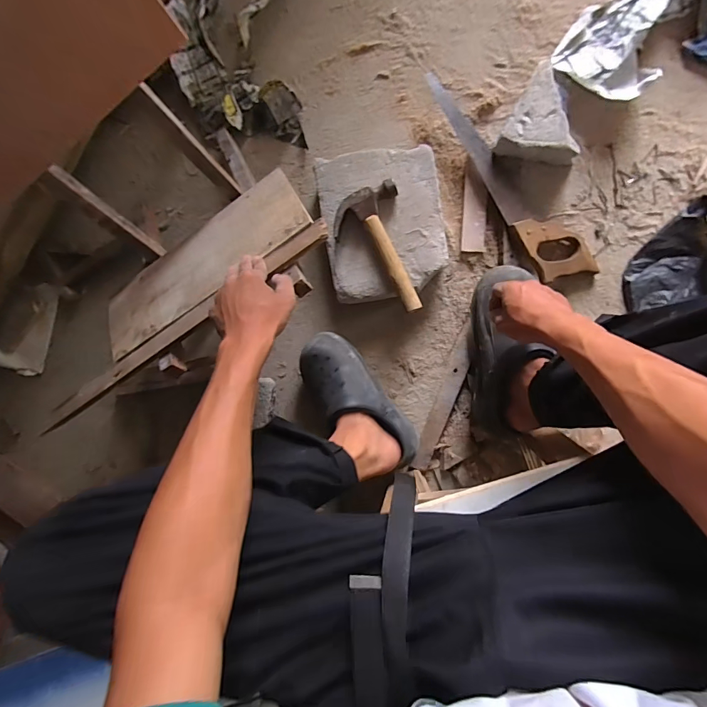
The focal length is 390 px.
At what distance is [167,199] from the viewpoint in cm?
81.2

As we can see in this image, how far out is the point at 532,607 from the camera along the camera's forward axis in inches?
11.67

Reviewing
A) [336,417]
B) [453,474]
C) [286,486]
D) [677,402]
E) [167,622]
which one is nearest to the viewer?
[167,622]

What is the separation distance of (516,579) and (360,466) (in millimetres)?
293

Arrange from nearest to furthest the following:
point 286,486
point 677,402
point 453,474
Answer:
point 677,402, point 286,486, point 453,474

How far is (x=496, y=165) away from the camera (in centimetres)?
65.9

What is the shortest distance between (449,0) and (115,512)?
926 mm

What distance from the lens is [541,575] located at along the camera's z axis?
0.325 m

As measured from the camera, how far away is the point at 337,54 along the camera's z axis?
0.730 meters

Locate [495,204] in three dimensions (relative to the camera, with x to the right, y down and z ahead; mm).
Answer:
(240, -252, 661)

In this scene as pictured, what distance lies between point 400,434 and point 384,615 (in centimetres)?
33.8

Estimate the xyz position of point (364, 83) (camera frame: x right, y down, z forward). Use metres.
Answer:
(0.020, -0.502, 0.725)

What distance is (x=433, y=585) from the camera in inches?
13.28

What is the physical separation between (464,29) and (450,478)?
31.59 inches

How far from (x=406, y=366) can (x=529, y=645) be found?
18.98 inches

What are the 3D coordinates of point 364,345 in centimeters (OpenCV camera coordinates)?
(2.1, -1.5, 75.9)

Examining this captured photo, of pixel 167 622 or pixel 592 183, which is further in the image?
pixel 592 183

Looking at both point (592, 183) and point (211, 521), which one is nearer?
point (211, 521)

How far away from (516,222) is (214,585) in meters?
0.655

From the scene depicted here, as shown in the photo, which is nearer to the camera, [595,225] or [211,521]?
[211,521]

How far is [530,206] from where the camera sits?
2.213 ft

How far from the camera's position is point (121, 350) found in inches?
22.64

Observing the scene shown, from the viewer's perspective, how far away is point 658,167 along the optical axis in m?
0.646
